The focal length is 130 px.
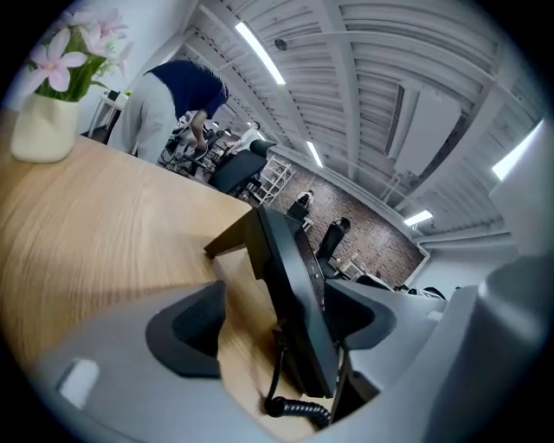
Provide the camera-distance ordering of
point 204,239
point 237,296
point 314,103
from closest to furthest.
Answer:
point 237,296
point 204,239
point 314,103

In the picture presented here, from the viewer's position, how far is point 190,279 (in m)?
0.118

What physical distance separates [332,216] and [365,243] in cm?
134.8

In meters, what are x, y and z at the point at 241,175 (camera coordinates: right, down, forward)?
(-0.271, -0.359, 1.003)

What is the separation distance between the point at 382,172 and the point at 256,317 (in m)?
4.021

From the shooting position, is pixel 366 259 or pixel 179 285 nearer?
pixel 179 285

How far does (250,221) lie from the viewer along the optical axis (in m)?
0.121

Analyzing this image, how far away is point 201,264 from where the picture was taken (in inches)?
5.70

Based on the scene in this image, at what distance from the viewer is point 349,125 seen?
1.921 metres

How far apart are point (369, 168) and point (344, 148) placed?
87.1 centimetres

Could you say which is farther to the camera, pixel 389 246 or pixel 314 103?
pixel 389 246

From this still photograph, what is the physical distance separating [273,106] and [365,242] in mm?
5207

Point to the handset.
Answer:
(293,295)

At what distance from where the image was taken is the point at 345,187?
157.01 inches

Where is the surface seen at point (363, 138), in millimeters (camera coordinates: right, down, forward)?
(1939, -1810, 2284)

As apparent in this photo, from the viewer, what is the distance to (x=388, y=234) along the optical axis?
10.523 ft

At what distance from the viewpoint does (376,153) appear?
2.377 metres

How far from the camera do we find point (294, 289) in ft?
0.309
